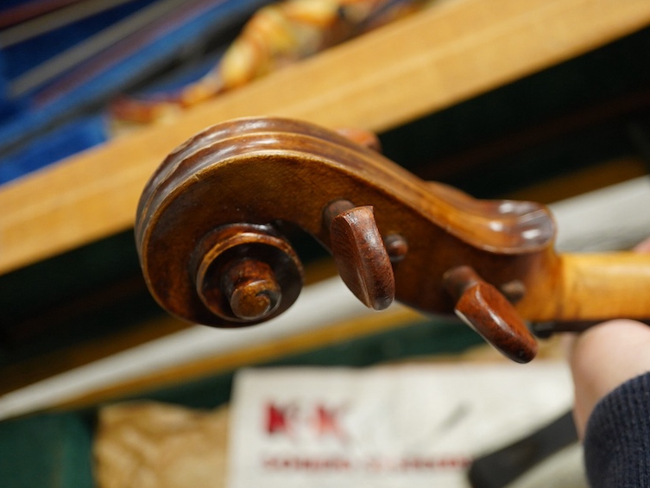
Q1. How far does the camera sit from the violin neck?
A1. 25.6 cm.

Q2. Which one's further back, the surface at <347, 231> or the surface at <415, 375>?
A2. The surface at <415, 375>.

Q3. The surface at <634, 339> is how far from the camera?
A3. 24.6 cm.

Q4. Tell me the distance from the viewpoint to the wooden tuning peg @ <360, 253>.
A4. 19.4 cm.

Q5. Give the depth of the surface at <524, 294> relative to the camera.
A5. 25.0 cm.

